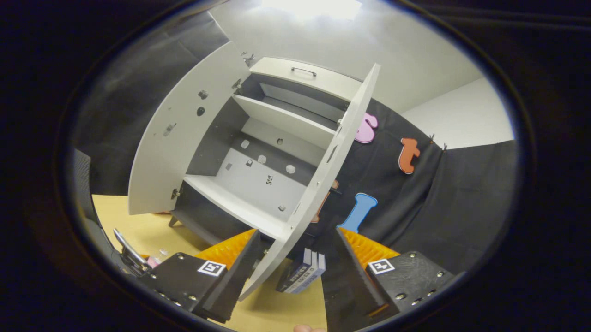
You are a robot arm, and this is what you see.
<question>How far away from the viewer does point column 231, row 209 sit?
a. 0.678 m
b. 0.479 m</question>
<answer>b.</answer>
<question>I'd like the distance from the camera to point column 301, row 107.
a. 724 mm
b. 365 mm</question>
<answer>a.</answer>
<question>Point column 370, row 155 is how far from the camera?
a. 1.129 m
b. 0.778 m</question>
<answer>b.</answer>
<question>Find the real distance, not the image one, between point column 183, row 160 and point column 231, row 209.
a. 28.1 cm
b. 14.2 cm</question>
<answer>a.</answer>
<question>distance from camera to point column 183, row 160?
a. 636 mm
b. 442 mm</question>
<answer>b.</answer>
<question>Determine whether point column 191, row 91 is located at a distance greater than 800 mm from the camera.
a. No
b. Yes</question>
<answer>a.</answer>
